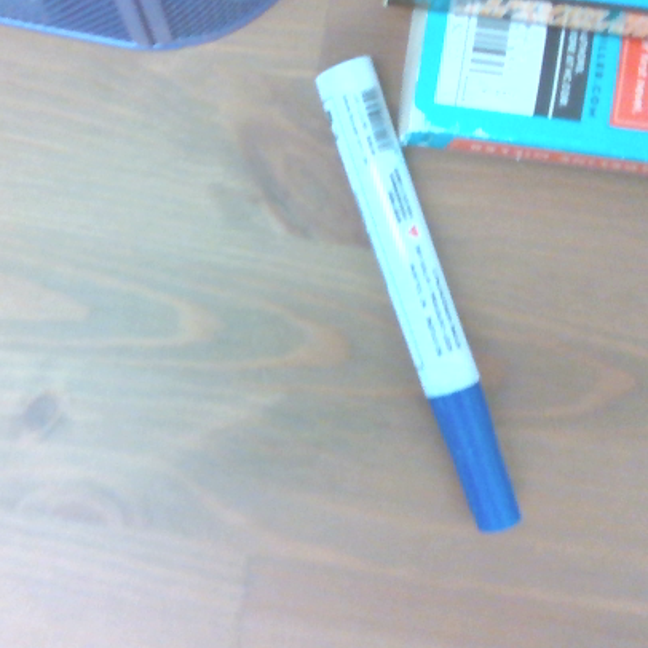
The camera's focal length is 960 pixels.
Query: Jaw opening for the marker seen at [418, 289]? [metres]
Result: 0.016 m.
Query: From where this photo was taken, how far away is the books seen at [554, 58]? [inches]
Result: 10.2 in.
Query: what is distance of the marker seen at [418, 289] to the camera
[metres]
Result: 0.271 m.
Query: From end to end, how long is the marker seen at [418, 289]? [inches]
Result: 5.5 in.
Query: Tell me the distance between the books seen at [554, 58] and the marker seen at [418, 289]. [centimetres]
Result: 7.1 cm.
